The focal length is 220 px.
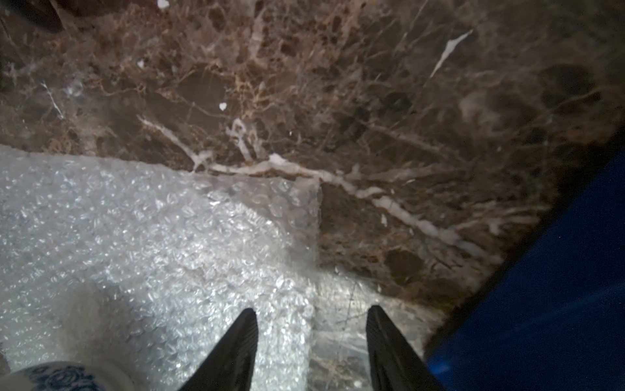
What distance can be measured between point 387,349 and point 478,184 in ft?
0.224

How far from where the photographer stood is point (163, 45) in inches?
4.48

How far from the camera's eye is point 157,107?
0.122m

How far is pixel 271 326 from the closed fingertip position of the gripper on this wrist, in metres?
0.044

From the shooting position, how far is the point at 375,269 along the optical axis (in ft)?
0.345

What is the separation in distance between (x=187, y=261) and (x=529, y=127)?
0.580ft

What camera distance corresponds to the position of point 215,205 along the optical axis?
0.122 meters

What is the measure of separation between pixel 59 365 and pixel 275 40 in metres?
0.233

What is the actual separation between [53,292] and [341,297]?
232mm

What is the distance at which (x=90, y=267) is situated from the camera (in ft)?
0.520

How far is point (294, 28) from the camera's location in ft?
0.315

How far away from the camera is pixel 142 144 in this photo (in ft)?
0.423

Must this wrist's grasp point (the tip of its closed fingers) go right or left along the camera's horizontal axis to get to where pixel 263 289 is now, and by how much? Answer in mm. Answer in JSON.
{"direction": "left", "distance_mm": 27}

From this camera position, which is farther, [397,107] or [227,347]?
[397,107]

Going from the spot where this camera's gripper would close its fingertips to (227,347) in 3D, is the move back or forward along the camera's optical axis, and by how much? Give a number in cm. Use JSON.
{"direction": "back", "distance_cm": 2.4}

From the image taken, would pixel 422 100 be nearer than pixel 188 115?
Yes

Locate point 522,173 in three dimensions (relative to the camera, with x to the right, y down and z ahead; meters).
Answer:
(0.081, -0.008, 0.084)

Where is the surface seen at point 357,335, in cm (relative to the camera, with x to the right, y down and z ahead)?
(2.4, 6.8, 11.4)

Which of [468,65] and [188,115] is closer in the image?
[468,65]

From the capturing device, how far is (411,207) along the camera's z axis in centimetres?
9.6

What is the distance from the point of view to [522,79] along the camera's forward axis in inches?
3.11

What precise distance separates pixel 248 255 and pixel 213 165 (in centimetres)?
5.0

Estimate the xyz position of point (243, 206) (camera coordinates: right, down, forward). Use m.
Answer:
(-0.037, 0.006, 0.118)

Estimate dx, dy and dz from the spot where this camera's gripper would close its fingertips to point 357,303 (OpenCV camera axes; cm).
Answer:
(2.3, 0.1, 1.5)

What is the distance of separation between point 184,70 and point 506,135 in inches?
5.85
